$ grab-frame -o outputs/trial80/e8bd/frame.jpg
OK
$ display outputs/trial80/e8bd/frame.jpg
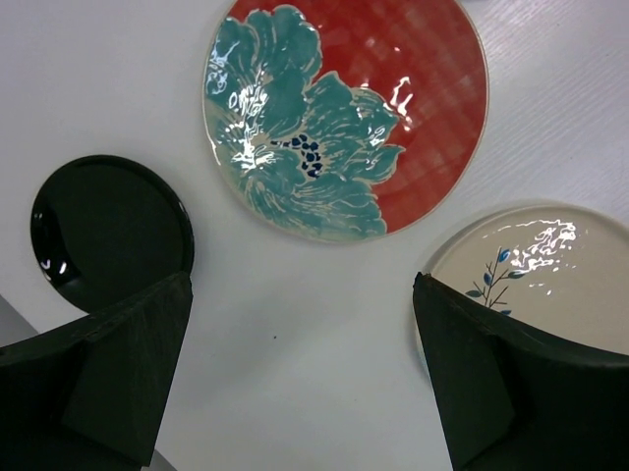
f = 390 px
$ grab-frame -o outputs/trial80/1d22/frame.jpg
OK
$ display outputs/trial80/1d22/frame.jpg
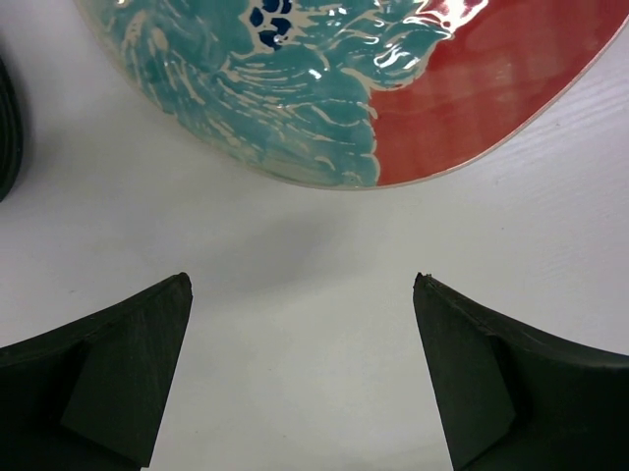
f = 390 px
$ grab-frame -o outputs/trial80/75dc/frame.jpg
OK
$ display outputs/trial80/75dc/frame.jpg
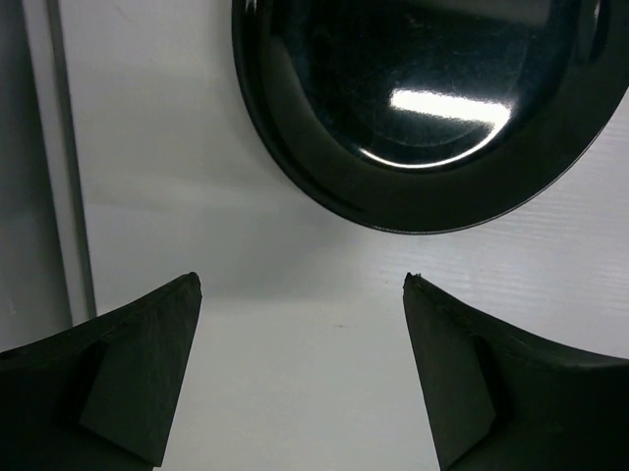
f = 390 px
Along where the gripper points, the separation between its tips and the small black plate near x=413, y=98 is 0.057 m.
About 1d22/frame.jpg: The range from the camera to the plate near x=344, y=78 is 0.168 m.
